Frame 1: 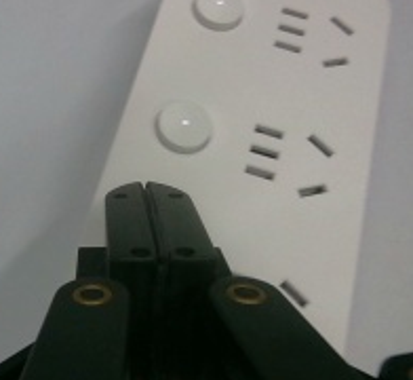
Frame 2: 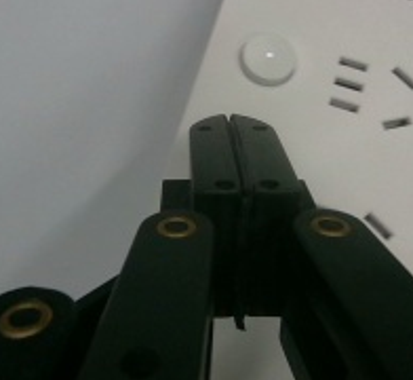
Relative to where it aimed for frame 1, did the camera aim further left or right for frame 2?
left

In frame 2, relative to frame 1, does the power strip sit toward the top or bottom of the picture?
top

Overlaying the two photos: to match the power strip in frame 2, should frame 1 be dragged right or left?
right

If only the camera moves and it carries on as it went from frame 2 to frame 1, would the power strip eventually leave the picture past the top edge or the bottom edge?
the bottom edge

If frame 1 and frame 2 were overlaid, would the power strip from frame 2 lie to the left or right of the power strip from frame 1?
right

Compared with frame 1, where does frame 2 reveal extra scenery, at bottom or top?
bottom

